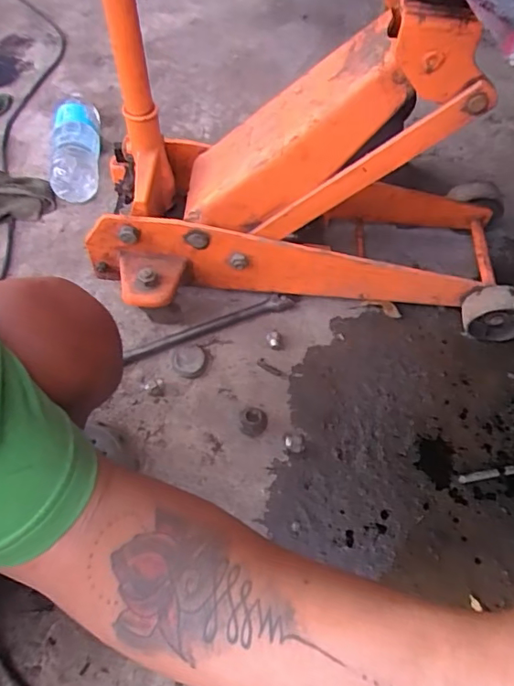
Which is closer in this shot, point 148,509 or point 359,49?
point 148,509

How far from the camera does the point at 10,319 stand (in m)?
0.309

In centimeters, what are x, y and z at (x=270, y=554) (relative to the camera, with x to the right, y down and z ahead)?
(0.7, 10.7, 26.2)

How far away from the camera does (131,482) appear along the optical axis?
12.09 inches

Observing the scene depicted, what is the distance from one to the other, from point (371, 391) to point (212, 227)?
327 mm

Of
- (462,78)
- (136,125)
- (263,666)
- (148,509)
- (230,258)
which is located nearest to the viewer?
(263,666)

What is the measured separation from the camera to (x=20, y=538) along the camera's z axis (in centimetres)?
26.3

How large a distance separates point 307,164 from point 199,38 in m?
0.798

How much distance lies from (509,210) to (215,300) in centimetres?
58.1

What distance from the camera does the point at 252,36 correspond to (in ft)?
4.078

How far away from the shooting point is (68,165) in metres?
0.871

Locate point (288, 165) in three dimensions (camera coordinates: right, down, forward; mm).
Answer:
(39, -219, 641)

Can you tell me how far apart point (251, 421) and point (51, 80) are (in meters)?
0.868

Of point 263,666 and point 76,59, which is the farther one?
point 76,59

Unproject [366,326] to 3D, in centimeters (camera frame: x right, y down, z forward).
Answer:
(17.2, -2.7, 82.0)

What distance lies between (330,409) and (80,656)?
428 mm

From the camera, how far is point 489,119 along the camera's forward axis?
110.9 cm

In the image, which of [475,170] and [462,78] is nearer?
[462,78]

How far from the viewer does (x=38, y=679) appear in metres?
0.569

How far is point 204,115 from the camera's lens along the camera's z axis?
1.060 metres

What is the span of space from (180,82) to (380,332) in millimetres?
733

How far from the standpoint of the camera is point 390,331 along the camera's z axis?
32.18 inches

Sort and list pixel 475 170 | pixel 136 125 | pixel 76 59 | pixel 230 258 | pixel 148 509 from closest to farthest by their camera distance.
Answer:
pixel 148 509
pixel 136 125
pixel 230 258
pixel 475 170
pixel 76 59
